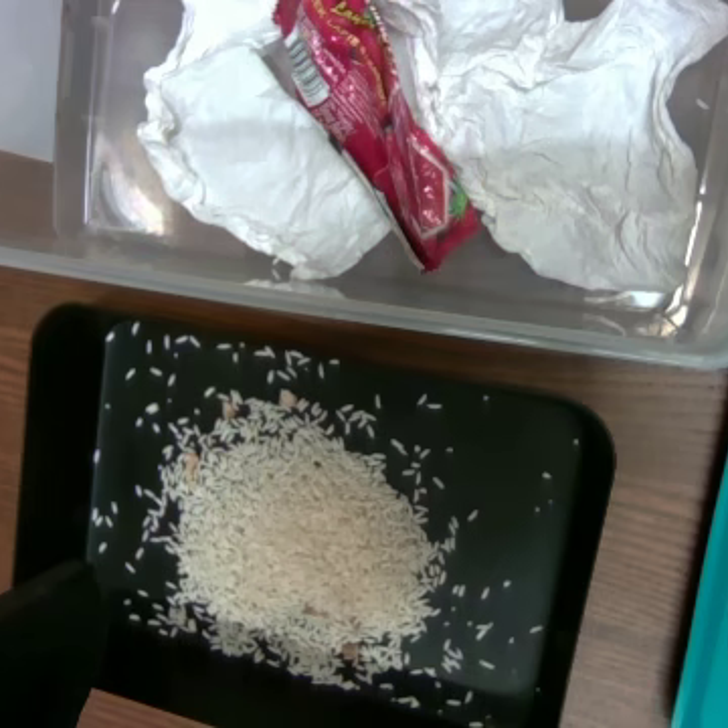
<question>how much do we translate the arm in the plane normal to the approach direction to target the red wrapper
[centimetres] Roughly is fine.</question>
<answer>left 4 centimeters, then up 7 centimeters</answer>
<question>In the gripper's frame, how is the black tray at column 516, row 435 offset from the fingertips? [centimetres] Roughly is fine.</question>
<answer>right 4 centimeters, then down 9 centimeters, then forward 19 centimeters</answer>
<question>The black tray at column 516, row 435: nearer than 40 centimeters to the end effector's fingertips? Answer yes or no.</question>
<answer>yes</answer>
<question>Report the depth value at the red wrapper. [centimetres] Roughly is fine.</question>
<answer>27 centimeters</answer>
